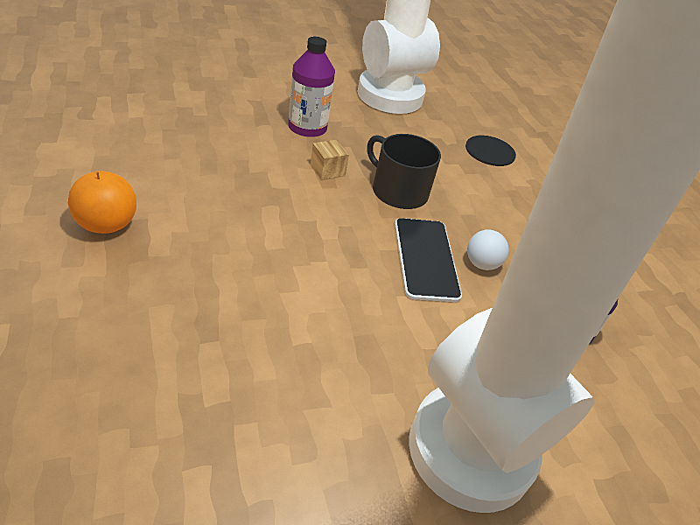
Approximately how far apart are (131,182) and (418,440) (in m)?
0.558

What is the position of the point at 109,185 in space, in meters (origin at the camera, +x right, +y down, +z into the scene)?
(-0.301, -0.097, 0.739)

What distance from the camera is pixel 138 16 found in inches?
49.37

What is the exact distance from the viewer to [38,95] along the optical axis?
38.83 inches

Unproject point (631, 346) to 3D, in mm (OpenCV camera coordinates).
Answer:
(369, 111, 774)

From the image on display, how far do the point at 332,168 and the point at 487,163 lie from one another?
11.56 inches

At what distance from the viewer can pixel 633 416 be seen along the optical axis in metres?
0.693

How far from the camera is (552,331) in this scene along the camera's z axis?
1.388 feet

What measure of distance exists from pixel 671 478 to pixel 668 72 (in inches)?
20.64

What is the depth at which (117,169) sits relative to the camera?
0.879m

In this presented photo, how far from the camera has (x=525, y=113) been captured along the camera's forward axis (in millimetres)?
1198

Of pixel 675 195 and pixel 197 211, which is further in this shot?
pixel 197 211

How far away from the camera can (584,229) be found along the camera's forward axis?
0.358 meters

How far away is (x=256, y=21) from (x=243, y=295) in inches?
32.57

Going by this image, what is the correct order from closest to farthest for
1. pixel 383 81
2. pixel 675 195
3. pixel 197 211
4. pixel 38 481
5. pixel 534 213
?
pixel 675 195 → pixel 534 213 → pixel 38 481 → pixel 197 211 → pixel 383 81

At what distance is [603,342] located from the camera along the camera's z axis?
772 mm

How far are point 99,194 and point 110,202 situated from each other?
0.052ft

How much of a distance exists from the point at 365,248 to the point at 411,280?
3.41 inches

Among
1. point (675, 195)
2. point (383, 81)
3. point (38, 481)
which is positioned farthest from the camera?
point (383, 81)

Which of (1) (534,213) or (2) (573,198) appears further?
(1) (534,213)

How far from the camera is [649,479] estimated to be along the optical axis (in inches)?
25.09

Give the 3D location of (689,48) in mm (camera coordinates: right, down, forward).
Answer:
(157, -99, 272)
